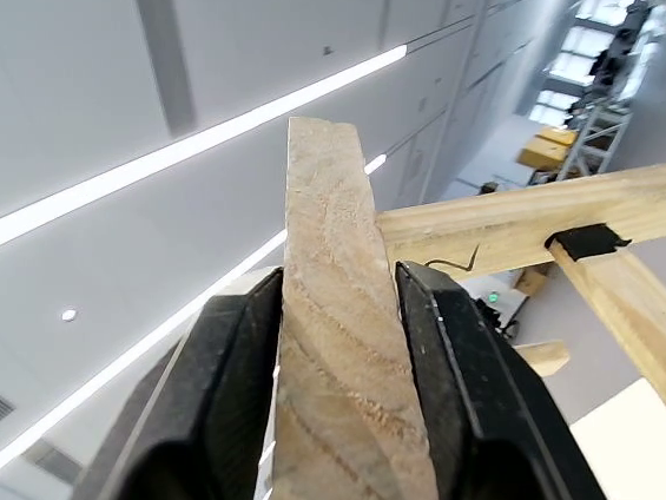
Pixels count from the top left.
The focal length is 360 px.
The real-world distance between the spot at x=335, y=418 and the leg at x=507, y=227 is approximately 12cm.
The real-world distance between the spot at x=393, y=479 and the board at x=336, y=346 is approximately 3cm.
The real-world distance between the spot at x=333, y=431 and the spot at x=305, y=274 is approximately 4cm.
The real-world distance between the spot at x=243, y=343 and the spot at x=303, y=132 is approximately 10cm.
